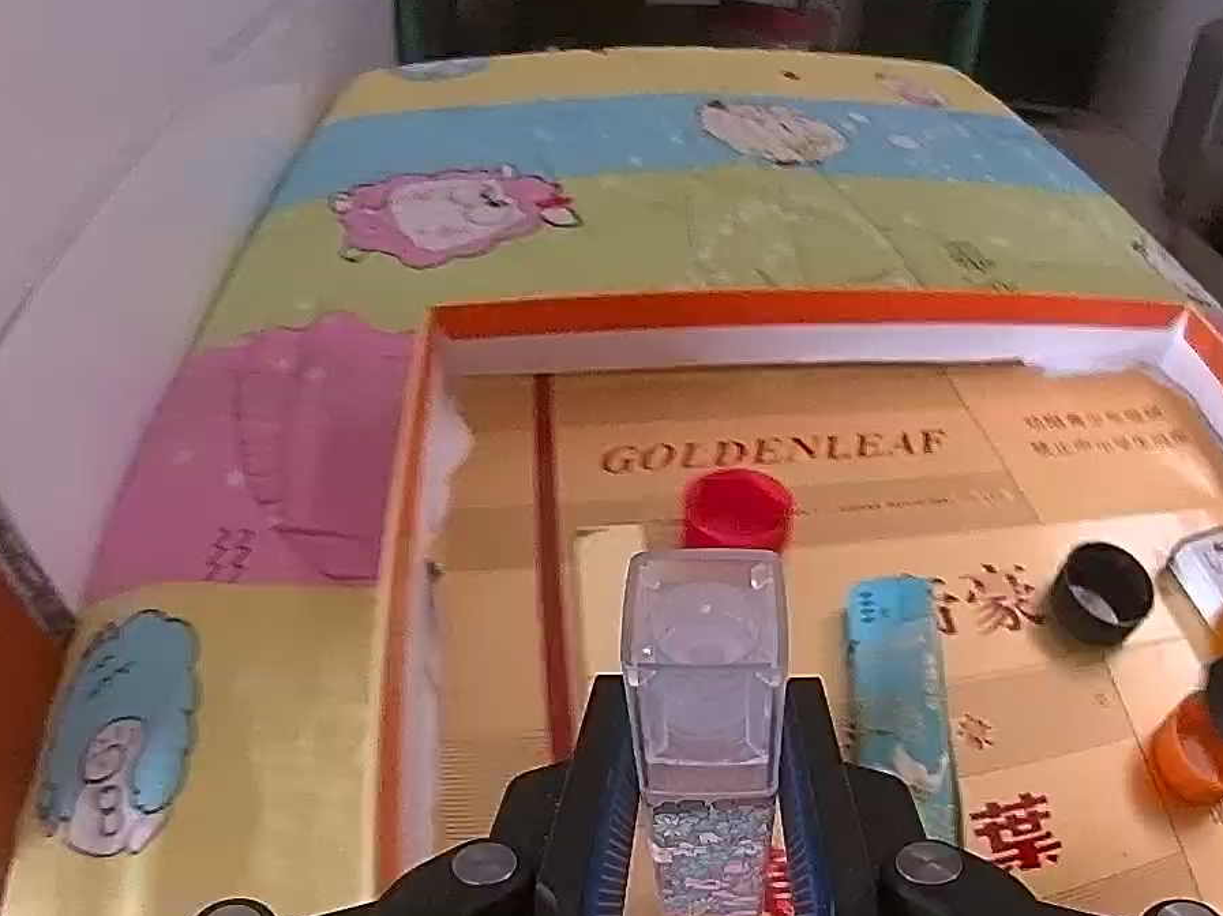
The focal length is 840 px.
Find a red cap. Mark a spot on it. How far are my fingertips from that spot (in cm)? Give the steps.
Where the fingertips would meet: pixel (713, 702), depth ≈ 13.1 cm
Red cap: pixel (732, 505), depth ≈ 23.5 cm
Forward = object depth − fingertip depth = 23.5 − 13.1 = 10.4 cm
Right of the fingertips ≈ 0.5 cm
Down from the fingertips ≈ -2.9 cm
Straight-line distance = √(forward² + right² + down²) = √(10.4² + 0.5² + (-2.9)²) = 10.8 cm
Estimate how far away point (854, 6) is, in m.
2.181
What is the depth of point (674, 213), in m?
0.386
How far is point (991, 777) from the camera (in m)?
0.192
